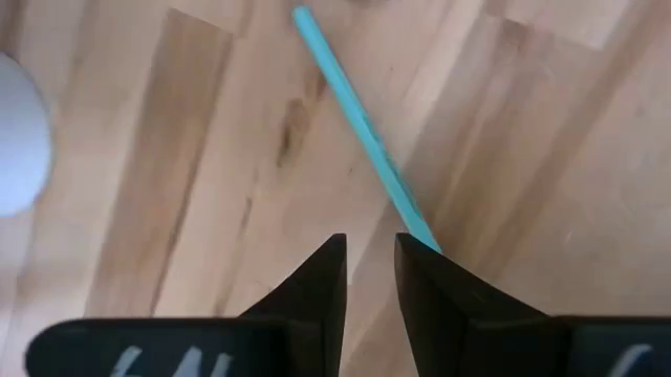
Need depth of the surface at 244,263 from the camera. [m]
0.165 m

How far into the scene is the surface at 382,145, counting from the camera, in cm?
14.0 cm

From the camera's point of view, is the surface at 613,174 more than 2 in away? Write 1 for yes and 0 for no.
1

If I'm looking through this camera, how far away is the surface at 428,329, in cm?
7.6 cm

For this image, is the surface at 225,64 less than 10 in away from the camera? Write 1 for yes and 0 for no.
1

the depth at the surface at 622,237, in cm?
12.2 cm

